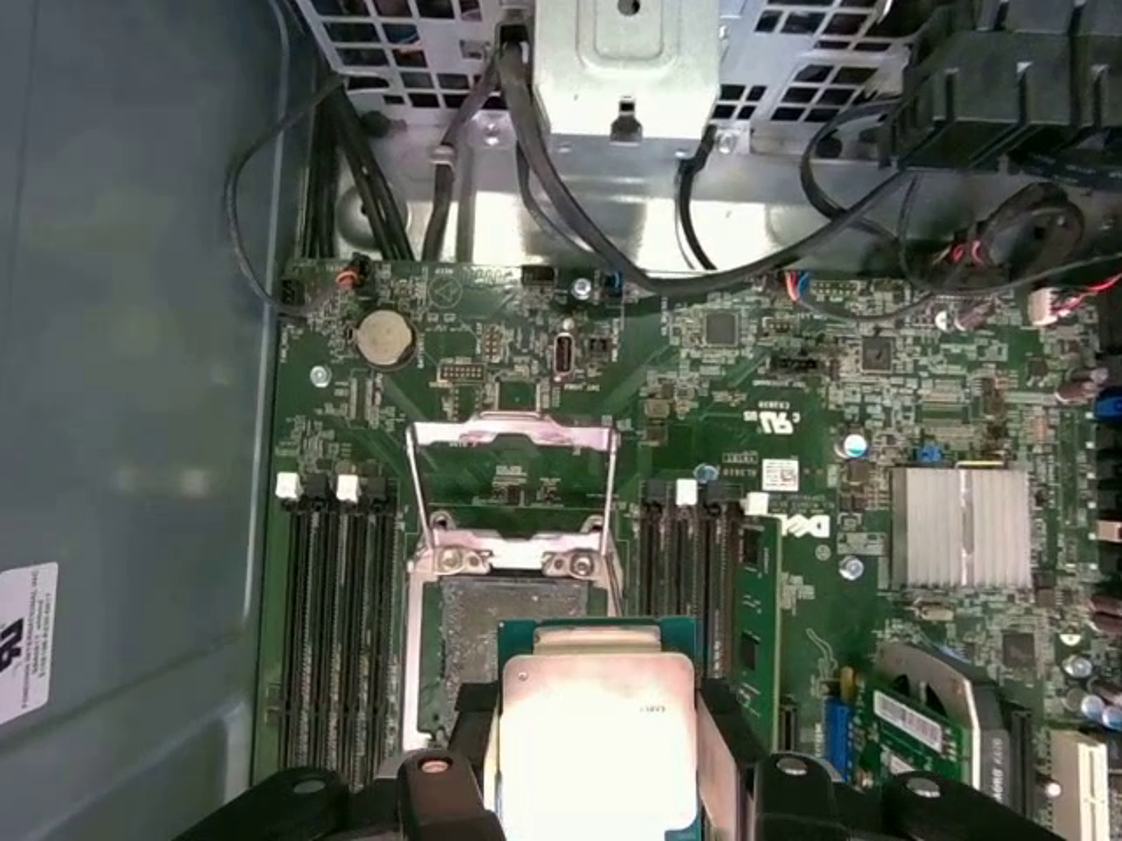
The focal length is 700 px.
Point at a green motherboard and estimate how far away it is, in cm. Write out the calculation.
Position in the image: (784, 433)
Opposite edges: (269, 524), (1093, 524)
Apparent size = 1093 - 269 = 824 px
Actual size ≈ 29.9 cm
Depth = focal length × actual size / apparent size = 700 × 29.9 / 824 = 25.4 cm
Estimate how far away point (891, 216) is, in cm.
25.8
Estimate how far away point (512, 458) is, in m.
0.252
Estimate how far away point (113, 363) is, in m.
0.164
